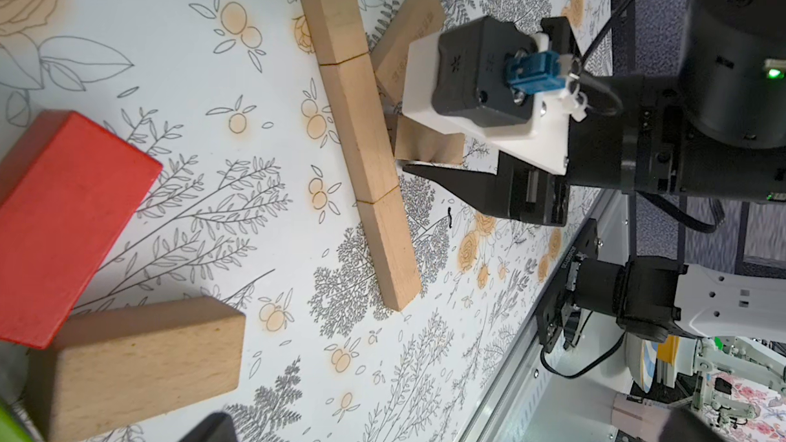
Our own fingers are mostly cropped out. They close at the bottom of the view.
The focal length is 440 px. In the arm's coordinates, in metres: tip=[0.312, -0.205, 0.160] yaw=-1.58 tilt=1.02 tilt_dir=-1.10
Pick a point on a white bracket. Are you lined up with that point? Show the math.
White bracket: at (540, 126)
Spot straight below the gripper: (189, 320)
Offset right in the picture ≈ 0.099 m
Offset up in the picture ≈ 0.066 m
Picture right, in the arm's axes = (cos(yaw), sin(yaw)) = (cos(-1.58), sin(-1.58)) = (-0.009, -1.000)
Picture up, in the arm's axes = (-sin(yaw), cos(yaw)) = (1.000, -0.009)
Move = offset right × picture right + offset up × picture up = 0.099 × (-0.009, -1.000) + 0.066 × (1.000, -0.009) = (0.065, -0.100) m
Target = tip + move = (0.312, -0.205) + (0.065, -0.100) = (0.377, -0.305) m
Distance to move = √(0.065² + (-0.100)²) = 0.119 m
Lined up (within 0.02 m)? 0.119 ≥ 0.02, so no
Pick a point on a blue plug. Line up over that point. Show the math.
Blue plug: at (527, 75)
Spot straight below the gripper: (189, 320)
Offset right in the picture ≈ 0.069 m
Offset up in the picture ≈ 0.082 m
Picture right, in the arm's axes = (cos(yaw), sin(yaw)) = (cos(-1.58), sin(-1.58)) = (-0.009, -1.000)
Picture up, in the arm's axes = (-sin(yaw), cos(yaw)) = (1.000, -0.009)
Move = offset right × picture right + offset up × picture up = 0.069 × (-0.009, -1.000) + 0.082 × (1.000, -0.009) = (0.081, -0.070) m
Target = tip + move = (0.312, -0.205) + (0.081, -0.070) = (0.393, -0.275) m
Distance to move = √(0.081² + (-0.070)²) = 0.107 m
Lined up to begin with (within 0.02 m)? 0.107 ≥ 0.02, so no
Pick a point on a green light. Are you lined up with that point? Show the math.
Green light: at (776, 72)
Spot straight below the gripper: (189, 320)
Offset right in the picture ≈ 0.107 m
Offset up in the picture ≈ 0.080 m
Picture right, in the arm's axes = (cos(yaw), sin(yaw)) = (cos(-1.58), sin(-1.58)) = (-0.009, -1.000)
Picture up, in the arm's axes = (-sin(yaw), cos(yaw)) = (1.000, -0.009)
Move = offset right × picture right + offset up × picture up = 0.107 × (-0.009, -1.000) + 0.080 × (1.000, -0.009) = (0.079, -0.108) m
Target = tip + move = (0.312, -0.205) + (0.079, -0.108) = (0.391, -0.313) m
Distance to move = √(0.079² + (-0.108)²) = 0.134 m
Lined up (within 0.02 m)? 0.134 ≥ 0.02, so no
